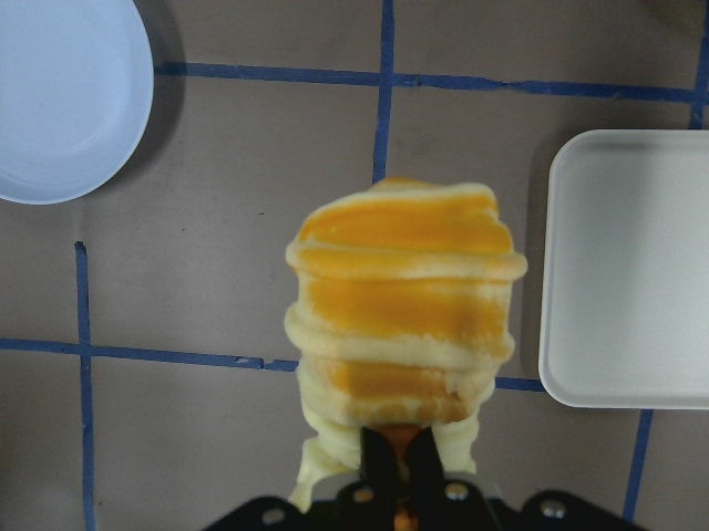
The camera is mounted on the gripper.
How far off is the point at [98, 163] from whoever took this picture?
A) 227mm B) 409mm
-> B
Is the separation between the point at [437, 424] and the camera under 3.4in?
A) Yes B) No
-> B
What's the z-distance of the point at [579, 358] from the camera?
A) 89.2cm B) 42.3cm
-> B
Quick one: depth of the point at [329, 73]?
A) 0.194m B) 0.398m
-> B
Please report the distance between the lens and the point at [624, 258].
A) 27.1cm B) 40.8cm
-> B
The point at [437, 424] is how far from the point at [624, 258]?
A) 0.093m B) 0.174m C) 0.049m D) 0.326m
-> D
